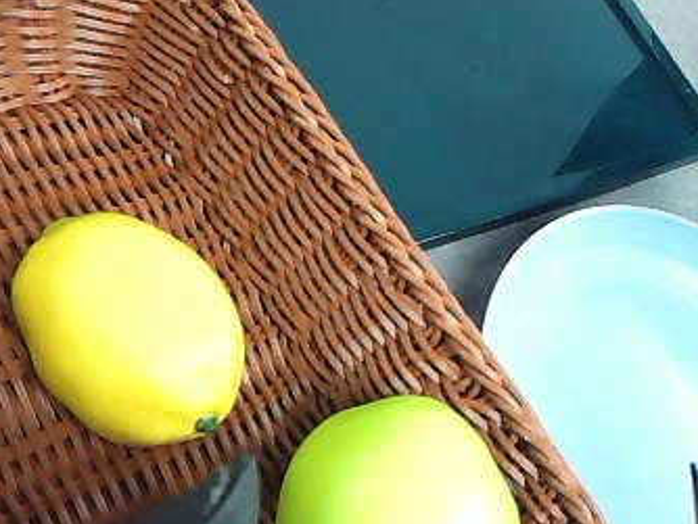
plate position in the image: x=673, y=399
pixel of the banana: not in this picture
